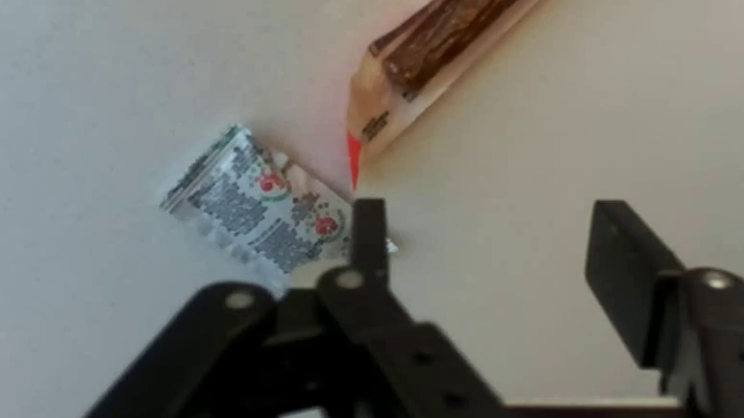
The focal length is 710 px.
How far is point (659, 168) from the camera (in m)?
0.28
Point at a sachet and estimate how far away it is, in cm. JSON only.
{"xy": [258, 205], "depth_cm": 22.8}
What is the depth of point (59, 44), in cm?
19.3
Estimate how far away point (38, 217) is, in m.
0.21
